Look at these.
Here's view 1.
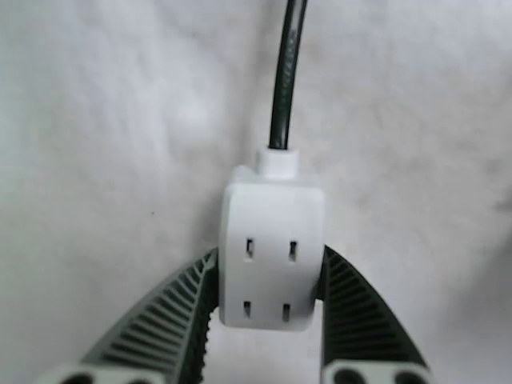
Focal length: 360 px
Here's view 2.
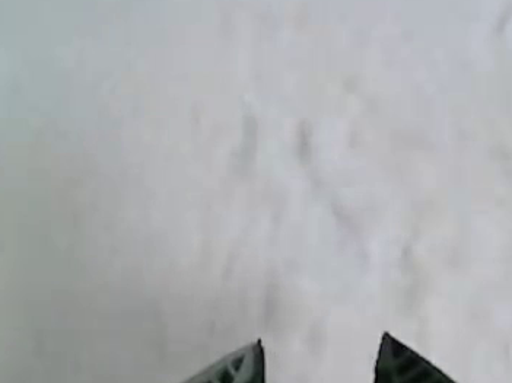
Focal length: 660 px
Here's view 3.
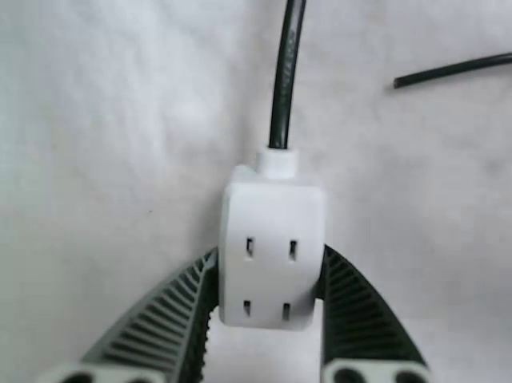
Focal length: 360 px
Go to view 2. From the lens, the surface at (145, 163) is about 19.8 centimetres away.
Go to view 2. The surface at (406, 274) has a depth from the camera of 17.3 centimetres.
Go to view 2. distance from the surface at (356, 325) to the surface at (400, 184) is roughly 4.0 centimetres
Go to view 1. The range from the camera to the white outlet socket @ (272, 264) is 10.0 centimetres.
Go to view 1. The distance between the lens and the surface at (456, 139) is 10.5 centimetres.
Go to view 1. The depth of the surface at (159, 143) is 11.6 centimetres.
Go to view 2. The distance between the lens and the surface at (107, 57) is 21.2 centimetres.
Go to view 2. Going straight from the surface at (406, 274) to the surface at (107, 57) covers 11.3 centimetres.
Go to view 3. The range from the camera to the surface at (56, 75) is 11.2 centimetres.
